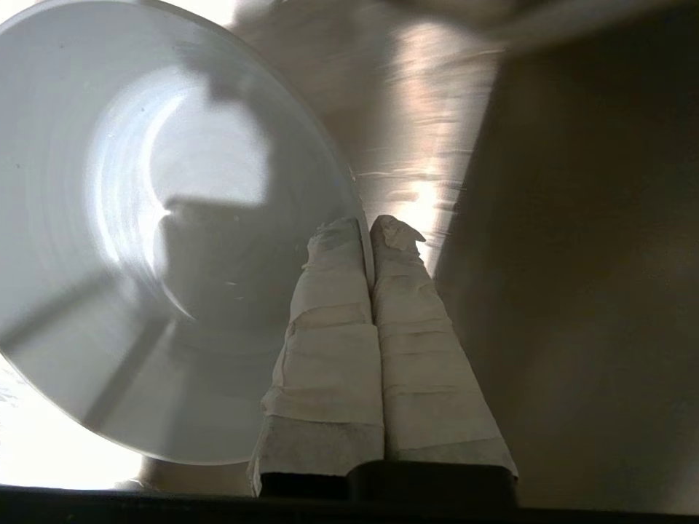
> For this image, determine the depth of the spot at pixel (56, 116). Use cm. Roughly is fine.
16
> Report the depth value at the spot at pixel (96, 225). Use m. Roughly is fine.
0.18
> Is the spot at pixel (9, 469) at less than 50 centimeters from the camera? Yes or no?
Yes
